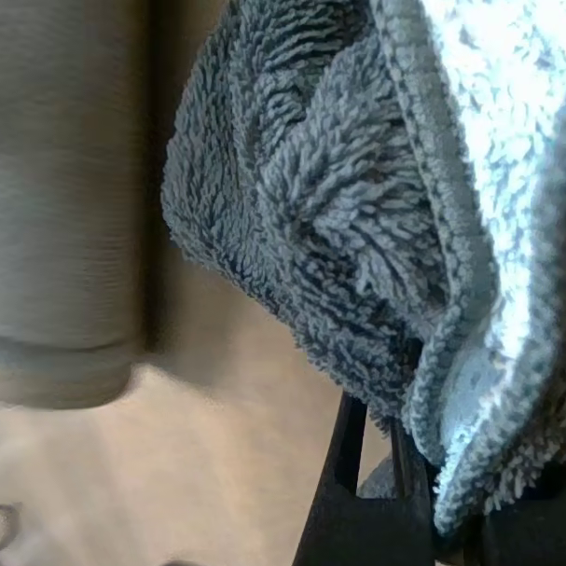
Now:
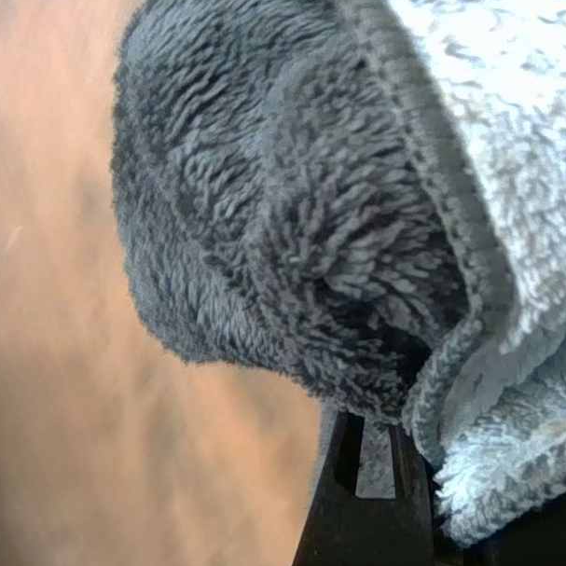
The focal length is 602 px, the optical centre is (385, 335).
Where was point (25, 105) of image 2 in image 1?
out of view
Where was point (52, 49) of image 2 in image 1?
out of view
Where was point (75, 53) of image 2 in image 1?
out of view
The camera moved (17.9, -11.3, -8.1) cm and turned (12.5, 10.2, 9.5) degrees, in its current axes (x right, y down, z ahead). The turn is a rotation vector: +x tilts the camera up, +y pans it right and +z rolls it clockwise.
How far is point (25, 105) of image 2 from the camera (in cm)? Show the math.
Same point in image 1: out of view, so can't triangulate
Estimated depth ≈ 19.6 cm
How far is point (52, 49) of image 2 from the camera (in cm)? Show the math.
Same point in image 1: out of view, so can't triangulate
Estimated depth ≈ 18.6 cm
